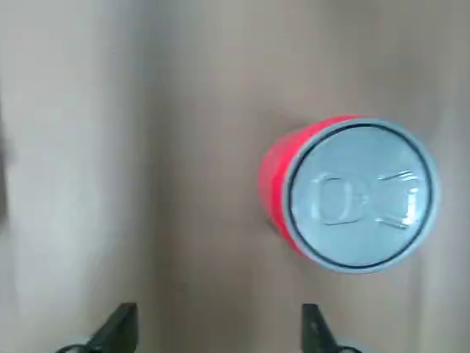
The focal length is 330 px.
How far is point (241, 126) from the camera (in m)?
0.533
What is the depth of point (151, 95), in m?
0.523
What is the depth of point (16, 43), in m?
0.508
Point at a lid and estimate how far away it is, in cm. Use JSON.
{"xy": [360, 202], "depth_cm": 34.4}
